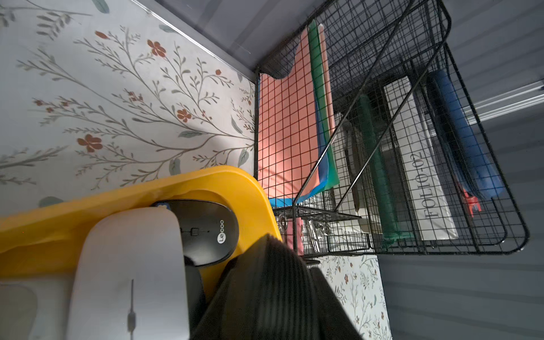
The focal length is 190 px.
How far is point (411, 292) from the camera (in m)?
0.51
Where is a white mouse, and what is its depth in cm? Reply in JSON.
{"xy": [129, 293], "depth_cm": 10.7}
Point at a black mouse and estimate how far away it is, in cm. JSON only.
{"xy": [208, 222], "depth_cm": 17.7}
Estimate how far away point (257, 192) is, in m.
0.19
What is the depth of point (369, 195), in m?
0.37
